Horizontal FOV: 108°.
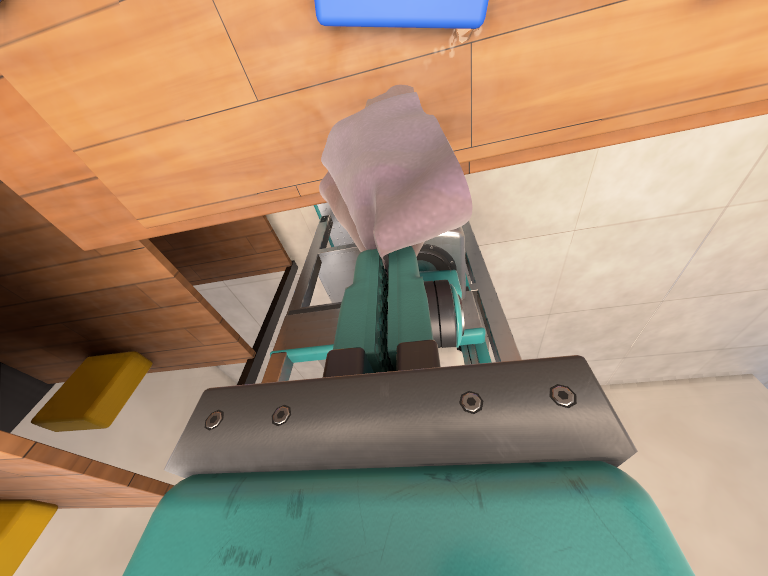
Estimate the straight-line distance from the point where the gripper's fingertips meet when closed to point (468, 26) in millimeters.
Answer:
310

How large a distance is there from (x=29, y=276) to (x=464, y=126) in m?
1.154

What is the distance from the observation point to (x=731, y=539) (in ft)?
5.162

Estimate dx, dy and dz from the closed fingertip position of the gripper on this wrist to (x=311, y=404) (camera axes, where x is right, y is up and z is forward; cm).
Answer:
(-2.1, -3.2, -6.5)

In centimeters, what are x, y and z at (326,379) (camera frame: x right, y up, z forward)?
(-1.4, -2.3, 7.0)

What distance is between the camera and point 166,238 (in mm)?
1306

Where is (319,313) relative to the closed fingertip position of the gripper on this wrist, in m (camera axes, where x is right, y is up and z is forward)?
(-0.146, -0.060, 0.487)

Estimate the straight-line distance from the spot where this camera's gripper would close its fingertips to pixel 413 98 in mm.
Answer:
112

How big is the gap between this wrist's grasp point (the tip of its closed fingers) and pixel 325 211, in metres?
1.027

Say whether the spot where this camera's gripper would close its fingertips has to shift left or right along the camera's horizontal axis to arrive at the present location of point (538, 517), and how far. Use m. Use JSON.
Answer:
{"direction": "right", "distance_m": 0.020}

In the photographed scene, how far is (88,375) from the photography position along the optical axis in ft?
3.143

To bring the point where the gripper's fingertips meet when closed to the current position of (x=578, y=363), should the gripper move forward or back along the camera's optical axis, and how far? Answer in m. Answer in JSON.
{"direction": "back", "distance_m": 0.072}

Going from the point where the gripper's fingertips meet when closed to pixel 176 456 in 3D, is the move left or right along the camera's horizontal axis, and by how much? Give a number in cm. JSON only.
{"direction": "left", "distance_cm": 5.1}

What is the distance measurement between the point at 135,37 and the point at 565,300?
1.879 m

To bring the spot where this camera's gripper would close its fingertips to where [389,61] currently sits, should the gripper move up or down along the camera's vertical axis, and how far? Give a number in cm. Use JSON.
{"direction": "up", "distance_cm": 25.5}

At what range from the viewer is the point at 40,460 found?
46.2cm

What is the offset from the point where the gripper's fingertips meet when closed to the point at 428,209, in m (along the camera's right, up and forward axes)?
(0.012, 0.024, -0.031)

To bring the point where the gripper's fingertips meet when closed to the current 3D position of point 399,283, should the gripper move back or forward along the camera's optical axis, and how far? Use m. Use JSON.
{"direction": "back", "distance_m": 0.032}

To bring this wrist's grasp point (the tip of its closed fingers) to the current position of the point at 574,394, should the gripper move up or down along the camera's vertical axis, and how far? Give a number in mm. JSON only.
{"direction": "down", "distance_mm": 25}

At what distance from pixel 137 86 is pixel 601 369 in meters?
2.768
